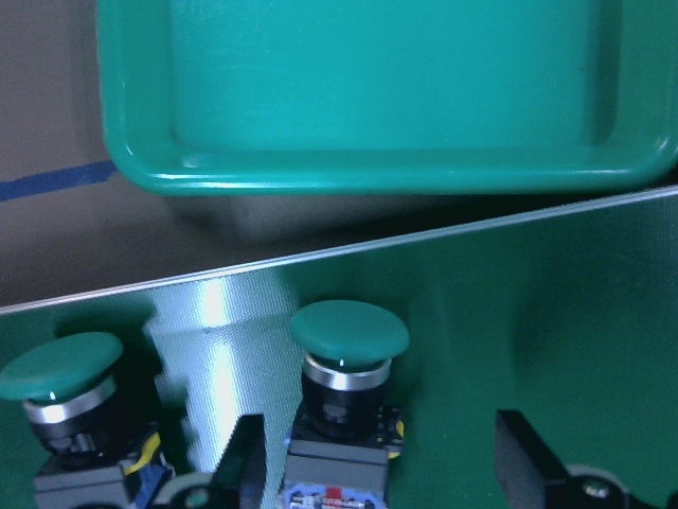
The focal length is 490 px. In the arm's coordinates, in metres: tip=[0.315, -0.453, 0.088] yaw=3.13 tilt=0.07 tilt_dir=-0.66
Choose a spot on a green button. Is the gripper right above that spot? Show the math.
Green button: at (53, 371)
Going straight down, the gripper lands at: (377, 432)
Offset right in the image ~ -0.103 m
Offset up in the image ~ 0.022 m
Image right, in the arm's axes = (cos(yaw), sin(yaw)) = (cos(3.13), sin(3.13)) = (-1.000, 0.012)
Image up, in the arm's axes = (-sin(yaw), cos(yaw)) = (-0.012, -1.000)
Move = offset right * image right + offset up * image up = -0.103 * (-1.000, 0.012) + 0.022 * (-0.012, -1.000) = (0.103, -0.023) m
Goal = tip + move = (0.315, -0.453) + (0.103, -0.023) = (0.418, -0.476) m
Length of the move = sqrt(0.103**2 + (-0.023)**2) = 0.106 m
Lined up (within 0.02 m)? 0.106 >= 0.02, so no
